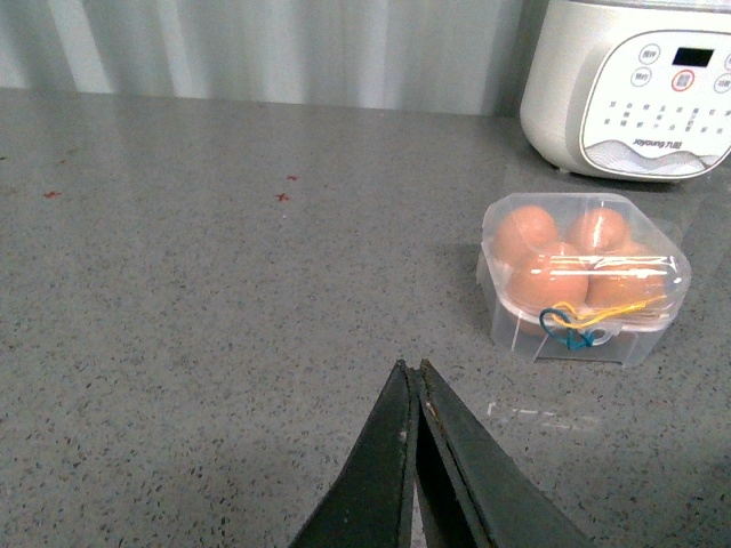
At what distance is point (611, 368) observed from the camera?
260 mm

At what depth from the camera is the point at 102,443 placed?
0.672 ft

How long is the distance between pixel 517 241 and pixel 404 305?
81 mm

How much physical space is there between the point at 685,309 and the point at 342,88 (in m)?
0.56

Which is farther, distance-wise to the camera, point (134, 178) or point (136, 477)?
point (134, 178)

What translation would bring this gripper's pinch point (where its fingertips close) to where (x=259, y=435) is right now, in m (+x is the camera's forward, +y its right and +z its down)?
(0.110, -0.058, 0.051)

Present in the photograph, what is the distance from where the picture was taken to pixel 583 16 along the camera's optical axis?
0.42 meters

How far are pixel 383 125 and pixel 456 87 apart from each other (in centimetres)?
14.5

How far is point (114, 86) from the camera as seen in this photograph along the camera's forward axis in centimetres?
70.8

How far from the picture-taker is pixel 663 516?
189 mm

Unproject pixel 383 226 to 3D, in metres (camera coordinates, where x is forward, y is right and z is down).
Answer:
(0.387, 0.016, -0.046)

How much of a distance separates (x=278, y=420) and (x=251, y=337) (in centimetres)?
6.3

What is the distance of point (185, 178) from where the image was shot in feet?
1.47

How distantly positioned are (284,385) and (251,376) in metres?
0.02

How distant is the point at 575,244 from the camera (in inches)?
10.86

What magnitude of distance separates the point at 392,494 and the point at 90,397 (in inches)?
8.52

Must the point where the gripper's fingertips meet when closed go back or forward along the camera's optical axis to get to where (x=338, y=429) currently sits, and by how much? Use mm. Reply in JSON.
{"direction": "forward", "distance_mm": 114}

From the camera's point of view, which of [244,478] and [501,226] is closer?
[244,478]

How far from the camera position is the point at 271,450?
20.5cm

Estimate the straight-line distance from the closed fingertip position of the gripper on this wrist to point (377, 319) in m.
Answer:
0.18

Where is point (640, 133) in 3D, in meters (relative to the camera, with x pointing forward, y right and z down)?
(0.437, 0.266, -0.143)

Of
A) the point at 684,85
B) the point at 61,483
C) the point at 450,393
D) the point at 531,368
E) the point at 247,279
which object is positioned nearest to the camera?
the point at 450,393

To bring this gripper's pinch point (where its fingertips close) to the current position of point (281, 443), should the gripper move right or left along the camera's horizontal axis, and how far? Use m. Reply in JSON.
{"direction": "left", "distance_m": 0.047}

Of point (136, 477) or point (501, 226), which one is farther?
point (501, 226)

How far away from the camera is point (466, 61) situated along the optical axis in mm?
670

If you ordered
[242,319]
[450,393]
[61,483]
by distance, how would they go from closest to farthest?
1. [450,393]
2. [61,483]
3. [242,319]

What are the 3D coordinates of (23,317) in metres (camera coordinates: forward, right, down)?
(0.270, -0.204, 0.022)
